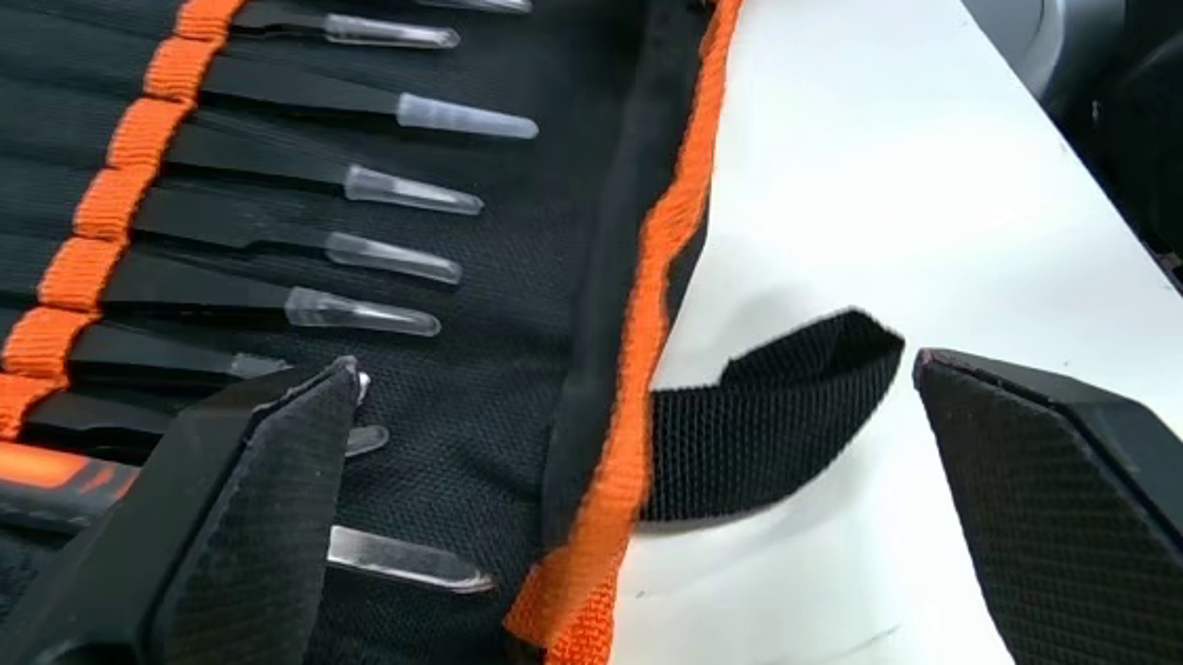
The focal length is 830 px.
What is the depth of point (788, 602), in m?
0.122
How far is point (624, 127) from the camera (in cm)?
15.9
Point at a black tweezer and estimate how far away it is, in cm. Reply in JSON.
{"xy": [150, 285], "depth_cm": 13.5}
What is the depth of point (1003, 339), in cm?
14.4
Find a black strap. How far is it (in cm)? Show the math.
Location: (739, 442)
Endpoints: (740, 358), (797, 486)
Span in the image = sqrt((797 - 740)**2 + (486 - 358)**2) = 140 px
Physical span ~ 2.2 cm
Depth = focal length * physical span / span in the image = 830 * 2.2 / 140 = 13.0 cm
